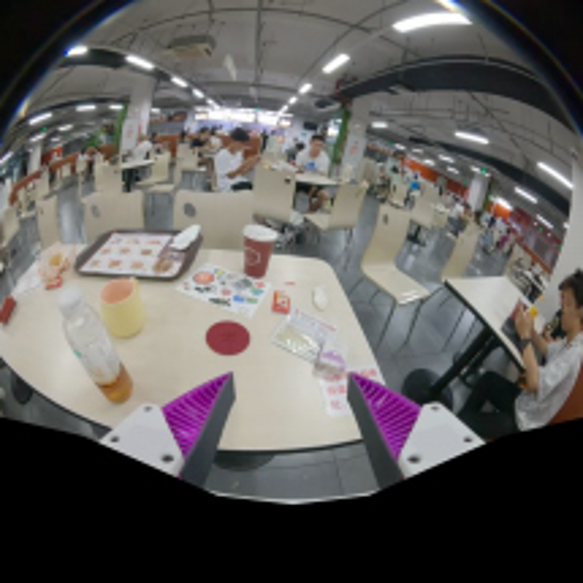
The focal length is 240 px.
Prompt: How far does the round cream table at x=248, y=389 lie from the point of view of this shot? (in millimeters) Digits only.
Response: 377

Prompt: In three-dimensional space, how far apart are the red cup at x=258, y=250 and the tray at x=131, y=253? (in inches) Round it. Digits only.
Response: 17

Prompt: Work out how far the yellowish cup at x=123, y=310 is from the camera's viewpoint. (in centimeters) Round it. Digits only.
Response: 36

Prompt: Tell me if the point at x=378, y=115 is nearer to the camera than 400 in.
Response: yep

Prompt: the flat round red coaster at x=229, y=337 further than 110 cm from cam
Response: nope

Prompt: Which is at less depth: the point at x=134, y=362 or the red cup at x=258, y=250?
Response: point at x=134, y=362

